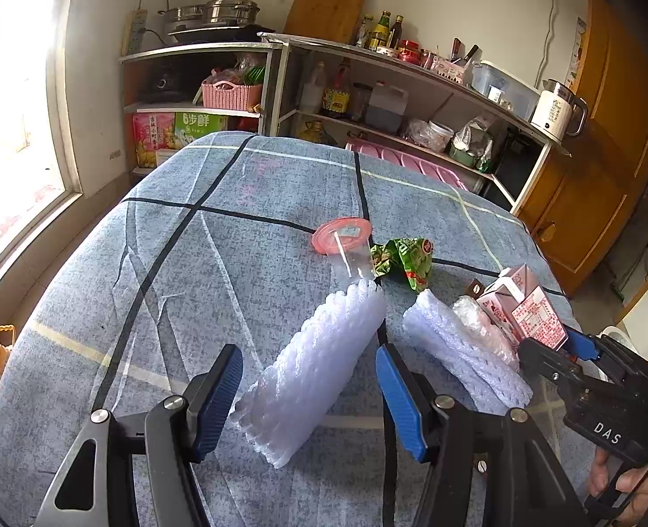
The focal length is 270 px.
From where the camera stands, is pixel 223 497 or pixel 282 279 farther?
pixel 282 279

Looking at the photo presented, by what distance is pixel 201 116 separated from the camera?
88.5cm

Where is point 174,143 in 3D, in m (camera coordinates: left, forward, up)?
(0.651, 0.982, 0.546)

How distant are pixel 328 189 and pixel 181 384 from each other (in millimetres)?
249

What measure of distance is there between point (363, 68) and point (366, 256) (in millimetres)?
1147

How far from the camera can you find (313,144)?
0.392 m

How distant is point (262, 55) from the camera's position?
712 millimetres

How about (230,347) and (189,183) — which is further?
(189,183)

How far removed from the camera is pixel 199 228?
20.6 centimetres

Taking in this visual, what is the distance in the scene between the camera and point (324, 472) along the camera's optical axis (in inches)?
4.16

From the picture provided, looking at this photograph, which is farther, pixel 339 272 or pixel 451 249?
pixel 451 249

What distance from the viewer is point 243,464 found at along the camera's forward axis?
0.327 feet

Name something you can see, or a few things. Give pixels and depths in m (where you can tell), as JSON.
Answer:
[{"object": "green snack wrapper", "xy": [406, 256], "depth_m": 0.194}, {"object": "blue checked cloth", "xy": [138, 278], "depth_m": 0.156}, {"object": "white foam net sleeve", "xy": [314, 367]}]

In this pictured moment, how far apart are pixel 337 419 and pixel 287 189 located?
231mm

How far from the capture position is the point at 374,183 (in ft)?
1.125

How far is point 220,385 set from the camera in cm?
8.2

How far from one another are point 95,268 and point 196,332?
0.104 m

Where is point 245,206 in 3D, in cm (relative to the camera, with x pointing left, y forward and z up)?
(7.3, 24.1, 5.3)
